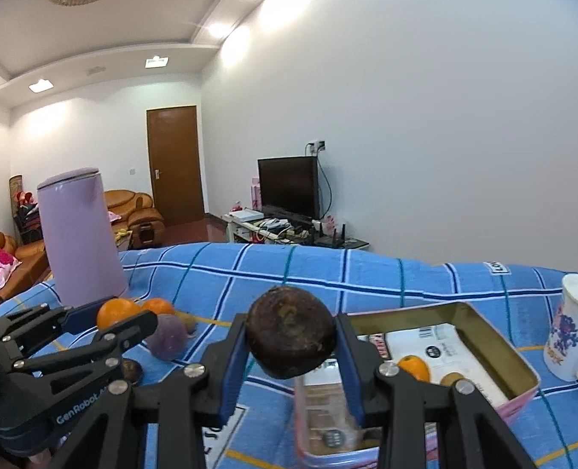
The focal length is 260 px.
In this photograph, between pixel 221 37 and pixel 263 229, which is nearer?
pixel 263 229

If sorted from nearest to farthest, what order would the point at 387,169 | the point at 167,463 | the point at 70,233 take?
the point at 167,463 < the point at 70,233 < the point at 387,169

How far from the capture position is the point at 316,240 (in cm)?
159.4

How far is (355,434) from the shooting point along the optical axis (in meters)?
0.153

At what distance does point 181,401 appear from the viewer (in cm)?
5.7

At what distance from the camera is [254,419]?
0.173 m

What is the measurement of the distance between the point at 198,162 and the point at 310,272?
4.467 metres

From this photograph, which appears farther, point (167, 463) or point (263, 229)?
point (263, 229)

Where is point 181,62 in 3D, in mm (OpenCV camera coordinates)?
(-1735, -2863, 3346)

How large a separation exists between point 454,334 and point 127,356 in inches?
15.16

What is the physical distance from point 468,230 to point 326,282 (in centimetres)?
105.1

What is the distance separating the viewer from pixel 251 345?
10.3 centimetres

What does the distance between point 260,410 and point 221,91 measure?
383.5 cm

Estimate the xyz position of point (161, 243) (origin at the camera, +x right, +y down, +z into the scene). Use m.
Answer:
(-1.695, 0.102, 3.209)

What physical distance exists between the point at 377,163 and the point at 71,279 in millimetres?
1490

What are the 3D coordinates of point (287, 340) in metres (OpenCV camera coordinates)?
(-0.001, 0.043, 0.100)

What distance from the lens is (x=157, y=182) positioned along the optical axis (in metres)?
3.978

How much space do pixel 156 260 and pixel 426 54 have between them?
1.438 metres

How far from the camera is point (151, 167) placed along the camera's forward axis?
12.704 feet

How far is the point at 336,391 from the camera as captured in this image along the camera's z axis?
200mm

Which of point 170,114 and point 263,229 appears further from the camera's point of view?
point 170,114

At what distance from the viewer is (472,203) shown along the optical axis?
0.975 m

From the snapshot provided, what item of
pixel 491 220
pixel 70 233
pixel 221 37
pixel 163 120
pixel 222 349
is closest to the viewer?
pixel 222 349
